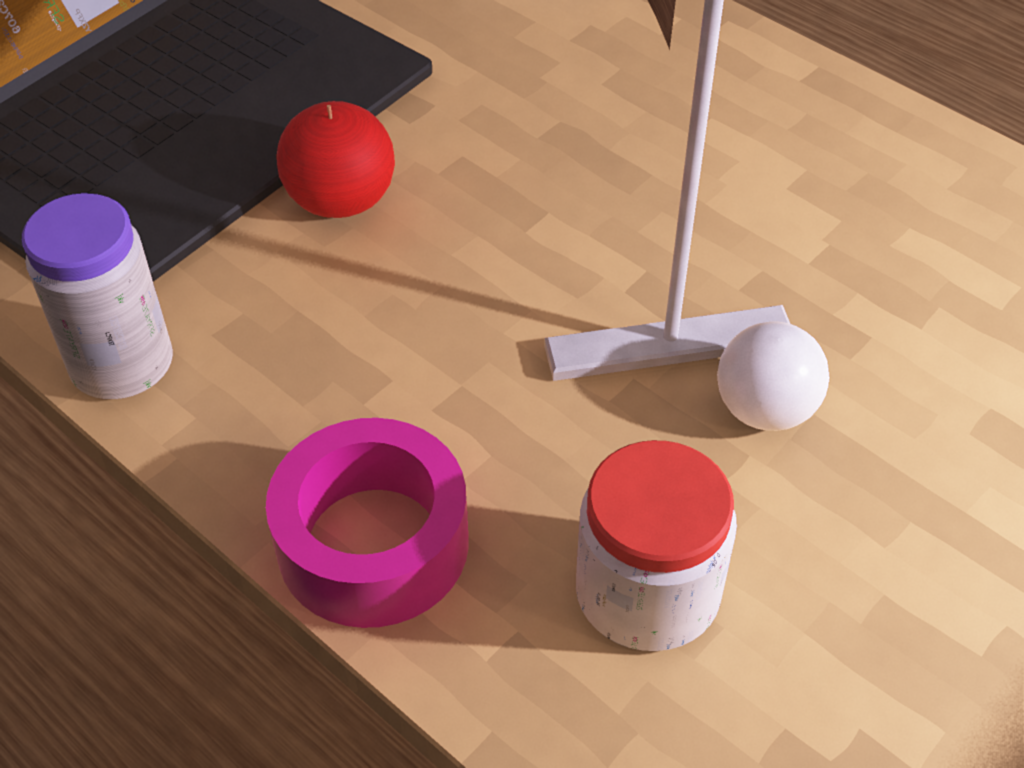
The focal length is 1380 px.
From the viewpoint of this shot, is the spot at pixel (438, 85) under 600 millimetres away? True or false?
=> False
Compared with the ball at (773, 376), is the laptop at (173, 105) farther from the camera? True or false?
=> True
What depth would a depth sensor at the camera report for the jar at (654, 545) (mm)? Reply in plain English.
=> Roughly 695 millimetres from the viewpoint.
